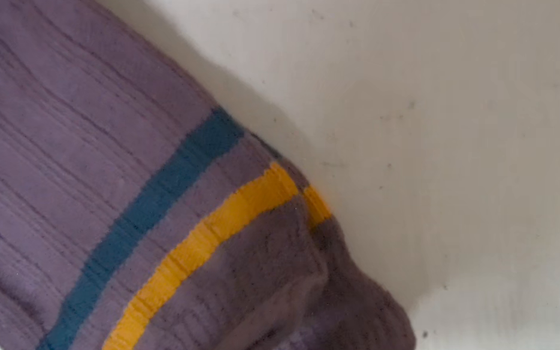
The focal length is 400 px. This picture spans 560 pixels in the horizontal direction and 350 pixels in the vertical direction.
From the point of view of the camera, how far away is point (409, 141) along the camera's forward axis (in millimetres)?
107

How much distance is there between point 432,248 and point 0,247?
12.4 cm

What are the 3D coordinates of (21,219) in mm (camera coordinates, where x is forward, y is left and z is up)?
(120, 71, -12)

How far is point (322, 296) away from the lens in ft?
0.356

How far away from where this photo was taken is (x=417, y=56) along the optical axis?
0.339ft

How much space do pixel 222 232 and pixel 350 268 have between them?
0.037 meters

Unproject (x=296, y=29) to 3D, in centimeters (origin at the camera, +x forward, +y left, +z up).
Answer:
(10.7, -0.5, 3.6)

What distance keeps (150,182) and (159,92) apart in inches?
0.91

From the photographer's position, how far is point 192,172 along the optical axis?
112 millimetres

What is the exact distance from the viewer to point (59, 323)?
4.97 inches

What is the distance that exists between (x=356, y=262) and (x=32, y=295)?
0.315 ft

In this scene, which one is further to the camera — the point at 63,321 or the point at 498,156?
the point at 63,321

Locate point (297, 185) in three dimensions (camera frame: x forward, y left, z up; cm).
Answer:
(11.2, -0.6, -0.3)

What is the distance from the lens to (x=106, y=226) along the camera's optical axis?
11.8 cm

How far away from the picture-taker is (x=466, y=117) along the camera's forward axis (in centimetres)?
10.4

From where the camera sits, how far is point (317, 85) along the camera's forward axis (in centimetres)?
10.9

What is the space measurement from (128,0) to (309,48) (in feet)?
0.164

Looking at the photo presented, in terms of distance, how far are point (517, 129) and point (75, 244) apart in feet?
0.412

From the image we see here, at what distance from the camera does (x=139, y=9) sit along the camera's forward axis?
113mm
